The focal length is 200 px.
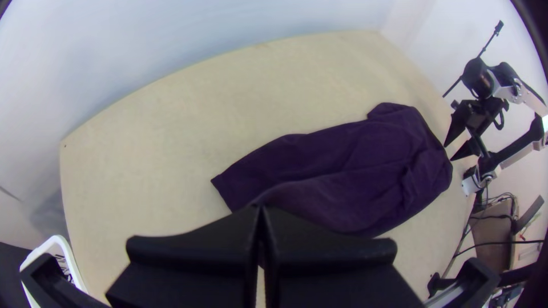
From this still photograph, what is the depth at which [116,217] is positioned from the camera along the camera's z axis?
26.2cm

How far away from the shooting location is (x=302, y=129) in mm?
361

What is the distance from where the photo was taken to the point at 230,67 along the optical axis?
1.371 feet

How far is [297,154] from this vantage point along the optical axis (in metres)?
0.318

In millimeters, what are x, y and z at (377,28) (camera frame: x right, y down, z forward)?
(637, -701, 755)

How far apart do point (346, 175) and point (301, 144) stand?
9.3cm

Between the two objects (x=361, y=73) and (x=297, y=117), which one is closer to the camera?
(x=297, y=117)

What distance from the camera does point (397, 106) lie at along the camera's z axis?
39.9 centimetres

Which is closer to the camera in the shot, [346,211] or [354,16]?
[346,211]

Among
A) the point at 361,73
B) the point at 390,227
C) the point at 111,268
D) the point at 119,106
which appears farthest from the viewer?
the point at 361,73

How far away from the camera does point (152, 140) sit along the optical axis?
327 millimetres

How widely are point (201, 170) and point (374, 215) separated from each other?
11.94 inches

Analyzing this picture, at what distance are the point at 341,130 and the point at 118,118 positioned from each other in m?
0.459

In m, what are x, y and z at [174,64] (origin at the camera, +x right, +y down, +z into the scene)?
(-0.211, -0.231, 0.417)

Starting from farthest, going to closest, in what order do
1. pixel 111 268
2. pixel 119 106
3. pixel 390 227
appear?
pixel 119 106 → pixel 390 227 → pixel 111 268

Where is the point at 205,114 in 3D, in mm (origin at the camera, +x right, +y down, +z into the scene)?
(-103, -83, 359)

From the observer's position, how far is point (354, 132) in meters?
0.335

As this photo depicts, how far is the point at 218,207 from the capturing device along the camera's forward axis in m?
0.290

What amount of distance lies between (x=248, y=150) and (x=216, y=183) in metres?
0.080

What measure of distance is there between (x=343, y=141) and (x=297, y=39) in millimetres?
358

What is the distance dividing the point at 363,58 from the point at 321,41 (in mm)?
145

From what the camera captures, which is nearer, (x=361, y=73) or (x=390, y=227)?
(x=390, y=227)

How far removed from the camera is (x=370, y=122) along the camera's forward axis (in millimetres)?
345
